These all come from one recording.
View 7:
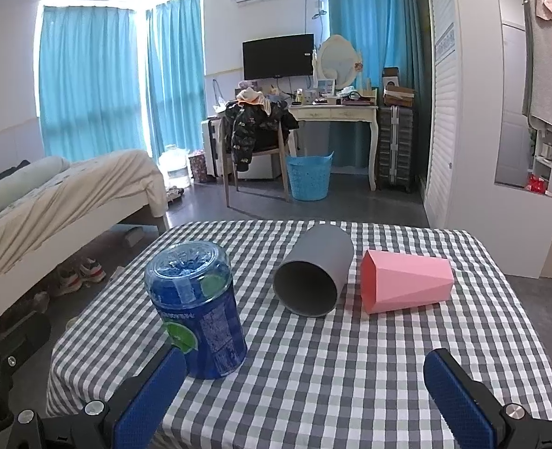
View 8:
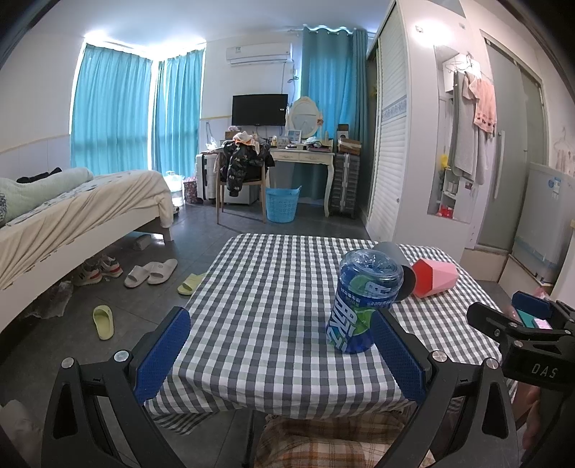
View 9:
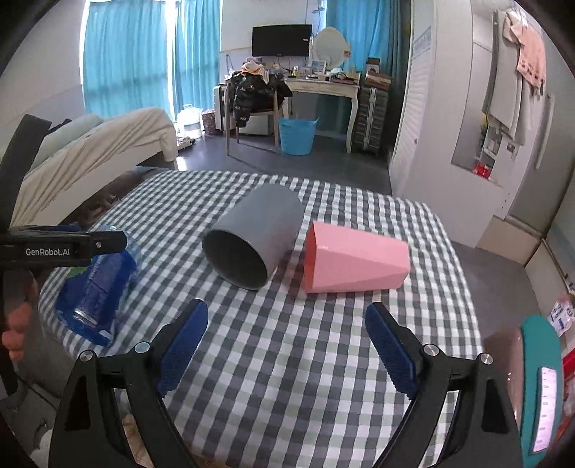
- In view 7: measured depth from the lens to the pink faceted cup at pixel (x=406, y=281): 26.1 centimetres
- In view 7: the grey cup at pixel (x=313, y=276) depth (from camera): 33.9 centimetres
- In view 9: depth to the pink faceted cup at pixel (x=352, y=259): 17.7 centimetres
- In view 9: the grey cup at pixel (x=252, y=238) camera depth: 17.4 centimetres
